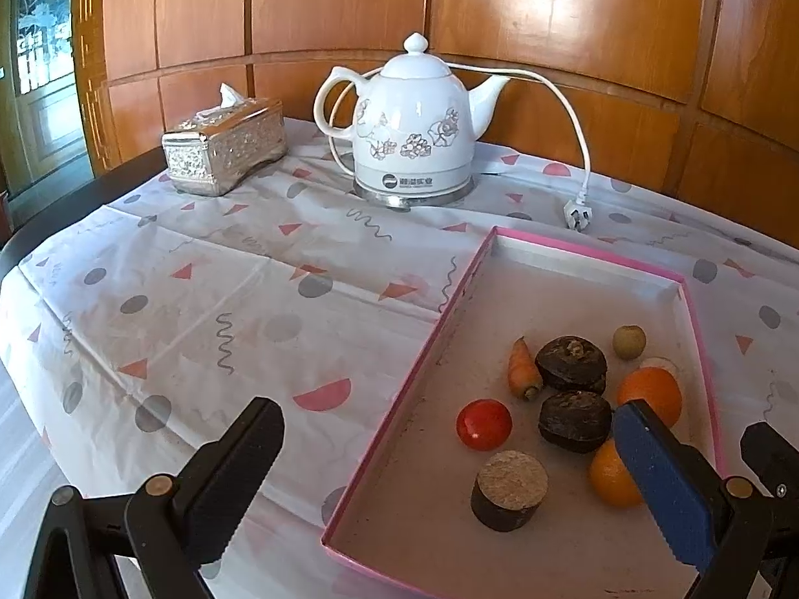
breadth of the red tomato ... 1 in
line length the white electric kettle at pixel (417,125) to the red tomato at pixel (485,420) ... 12 in
